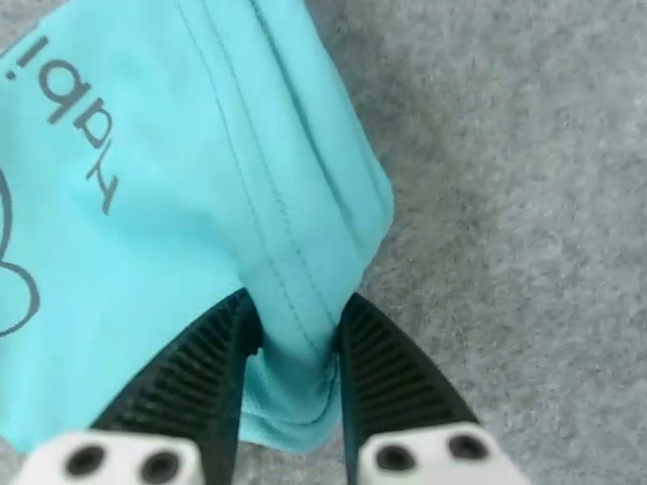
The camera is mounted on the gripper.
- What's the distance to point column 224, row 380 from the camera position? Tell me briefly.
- 9.5 cm or so.
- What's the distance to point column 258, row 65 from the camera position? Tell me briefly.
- 12.5 cm or so.
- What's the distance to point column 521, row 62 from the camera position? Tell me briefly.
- 16.7 cm or so.
